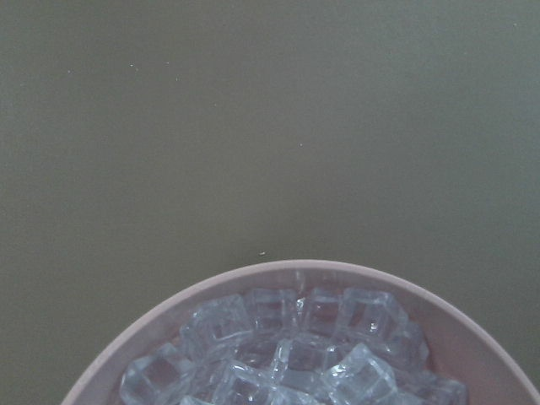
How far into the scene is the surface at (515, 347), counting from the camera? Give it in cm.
~24.5 centimetres.

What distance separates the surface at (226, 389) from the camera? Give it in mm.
~169 millimetres.

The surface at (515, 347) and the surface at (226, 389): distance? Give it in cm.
~18.9 centimetres.

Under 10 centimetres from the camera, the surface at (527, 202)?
No.

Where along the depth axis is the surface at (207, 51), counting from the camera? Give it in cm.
~28.5 centimetres.

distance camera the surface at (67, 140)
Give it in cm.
~26.0 centimetres.

